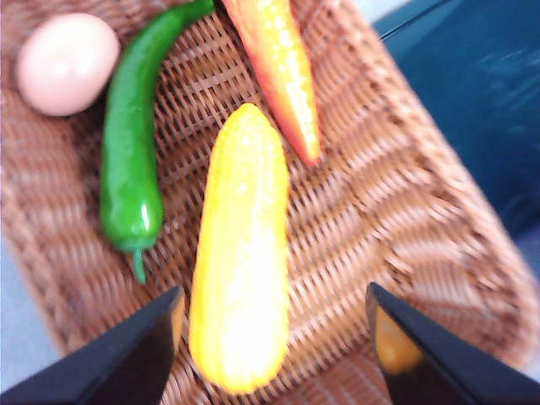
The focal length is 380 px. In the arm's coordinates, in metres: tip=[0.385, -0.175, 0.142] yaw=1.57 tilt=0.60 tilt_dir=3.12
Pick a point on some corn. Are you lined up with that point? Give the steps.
Corn: at (240, 254)
Going straight down, the gripper lands at: (277, 295)
Offset right in the image ≈ -0.017 m
Offset up in the image ≈ 0.019 m
Image right, in the arm's axes = (cos(yaw), sin(yaw)) = (cos(1.57), sin(1.57)) = (0.001, 1.000)
Image up, in the arm's axes = (-sin(yaw), cos(yaw)) = (-1.000, 0.001)
Move = offset right · image right + offset up · image up = -0.017 · (0.001, 1.000) + 0.019 · (-1.000, 0.001) = (-0.019, -0.017) m
Goal = tip + move = (0.385, -0.175) + (-0.019, -0.017) = (0.366, -0.192) m
Distance to move = √((-0.019)² + (-0.017)²) = 0.025 m
Lined up (within 0.02 m)? 0.025 ≥ 0.02, so no
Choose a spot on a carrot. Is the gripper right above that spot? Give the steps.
Carrot: at (278, 68)
Going straight down, the gripper lands at: (277, 295)
Offset right in the image ≈ 0.002 m
Offset up in the image ≈ 0.121 m
Image right, in the arm's axes = (cos(yaw), sin(yaw)) = (cos(1.57), sin(1.57)) = (0.001, 1.000)
Image up, in the arm's axes = (-sin(yaw), cos(yaw)) = (-1.000, 0.001)
Move = offset right · image right + offset up · image up = 0.002 · (0.001, 1.000) + 0.121 · (-1.000, 0.001) = (-0.121, 0.002) m
Goal = tip + move = (0.385, -0.175) + (-0.121, 0.002) = (0.264, -0.173) m
Distance to move = √((-0.121)² + 0.002²) = 0.121 m
Lined up (within 0.02 m)? 0.121 ≥ 0.02, so no
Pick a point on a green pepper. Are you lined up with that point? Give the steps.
Green pepper: at (127, 161)
Going straight down, the gripper lands at: (277, 295)
Offset right in the image ≈ -0.077 m
Offset up in the image ≈ 0.070 m
Image right, in the arm's axes = (cos(yaw), sin(yaw)) = (cos(1.57), sin(1.57)) = (0.001, 1.000)
Image up, in the arm's axes = (-sin(yaw), cos(yaw)) = (-1.000, 0.001)
Move = offset right · image right + offset up · image up = -0.077 · (0.001, 1.000) + 0.070 · (-1.000, 0.001) = (-0.070, -0.077) m
Goal = tip + move = (0.385, -0.175) + (-0.070, -0.077) = (0.315, -0.252) m
Distance to move = √((-0.070)² + (-0.077)²) = 0.104 m
Lined up (within 0.02 m)? 0.104 ≥ 0.02, so no
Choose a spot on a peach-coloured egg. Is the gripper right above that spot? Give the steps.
Peach-coloured egg: at (67, 63)
Going straight down, the gripper lands at: (277, 295)
Offset right in the image ≈ -0.109 m
Offset up in the image ≈ 0.120 m
Image right, in the arm's axes = (cos(yaw), sin(yaw)) = (cos(1.57), sin(1.57)) = (0.001, 1.000)
Image up, in the arm's axes = (-sin(yaw), cos(yaw)) = (-1.000, 0.001)
Move = offset right · image right + offset up · image up = -0.109 · (0.001, 1.000) + 0.120 · (-1.000, 0.001) = (-0.120, -0.109) m
Goal = tip + move = (0.385, -0.175) + (-0.120, -0.109) = (0.265, -0.284) m
Distance to move = √((-0.120)² + (-0.109)²) = 0.162 m
Lined up (within 0.02 m)? 0.162 ≥ 0.02, so no
